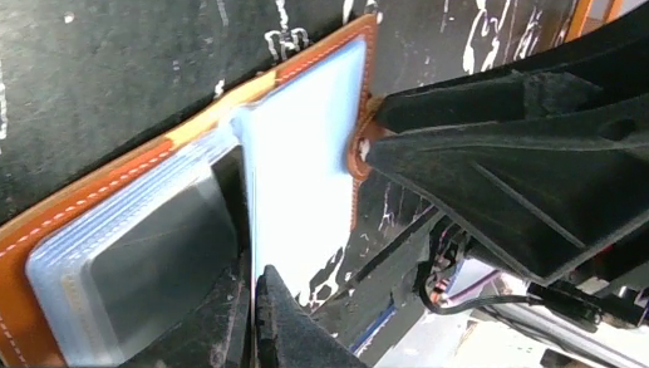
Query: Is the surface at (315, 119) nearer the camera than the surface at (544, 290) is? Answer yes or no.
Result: Yes
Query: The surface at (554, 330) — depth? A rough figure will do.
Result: 781 mm
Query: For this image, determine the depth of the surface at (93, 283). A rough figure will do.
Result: 114 mm
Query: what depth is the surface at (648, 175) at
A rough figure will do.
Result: 179 mm
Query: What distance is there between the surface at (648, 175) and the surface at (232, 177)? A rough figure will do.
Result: 128 mm
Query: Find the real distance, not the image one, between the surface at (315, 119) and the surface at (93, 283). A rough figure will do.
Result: 99 mm
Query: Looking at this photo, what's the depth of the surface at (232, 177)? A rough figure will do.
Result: 153 mm
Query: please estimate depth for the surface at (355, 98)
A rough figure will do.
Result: 213 mm
